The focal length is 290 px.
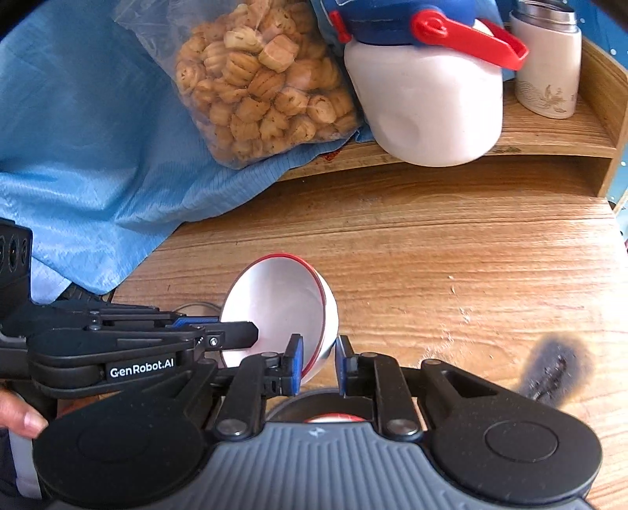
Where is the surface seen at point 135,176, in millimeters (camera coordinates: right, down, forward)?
(-284, -147, 368)

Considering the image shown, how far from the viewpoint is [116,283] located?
1.396 ft

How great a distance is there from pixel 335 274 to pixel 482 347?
0.15m

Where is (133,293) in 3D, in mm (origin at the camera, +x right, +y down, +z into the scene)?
(-299, 36, 400)

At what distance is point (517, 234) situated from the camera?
21.3 cm

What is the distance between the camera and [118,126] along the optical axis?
282 millimetres

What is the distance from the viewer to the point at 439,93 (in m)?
0.13

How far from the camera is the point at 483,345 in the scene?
18.8 cm

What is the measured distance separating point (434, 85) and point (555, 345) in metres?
0.20

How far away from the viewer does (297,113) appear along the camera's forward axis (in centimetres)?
21.7

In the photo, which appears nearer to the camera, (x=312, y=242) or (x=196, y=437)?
(x=196, y=437)

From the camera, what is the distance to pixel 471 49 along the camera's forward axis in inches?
4.09

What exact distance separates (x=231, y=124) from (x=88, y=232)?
35.4 centimetres

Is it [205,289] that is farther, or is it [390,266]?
[205,289]

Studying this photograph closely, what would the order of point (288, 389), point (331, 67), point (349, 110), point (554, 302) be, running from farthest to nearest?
point (349, 110), point (331, 67), point (554, 302), point (288, 389)

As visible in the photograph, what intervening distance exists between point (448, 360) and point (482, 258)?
92 mm

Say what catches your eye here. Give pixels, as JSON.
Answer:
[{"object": "white cup", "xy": [550, 63]}]

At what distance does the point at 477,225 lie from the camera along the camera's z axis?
233mm
